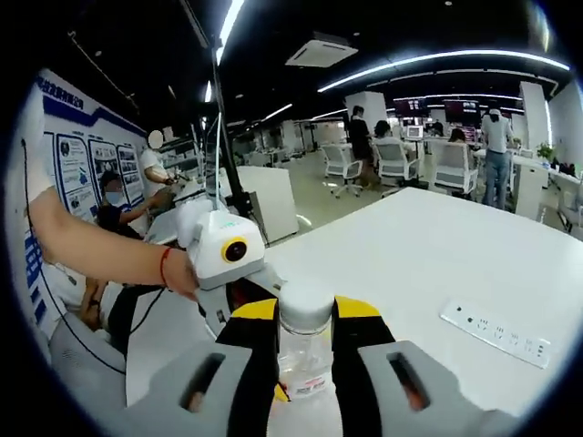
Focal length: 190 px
Determine whether the surface at (378, 73) is positioned farther from the camera than the surface at (290, 104).
No.
Could you figure out which of the surface at (311, 219) and the surface at (402, 343) is farther away?
surface at (311, 219)
Which one is more in the foreground, the surface at (280, 224) or the surface at (414, 157)?
surface at (280, 224)
Tell me if the surface at (314, 207) is nearer to the camera than 6 metres.
Yes.
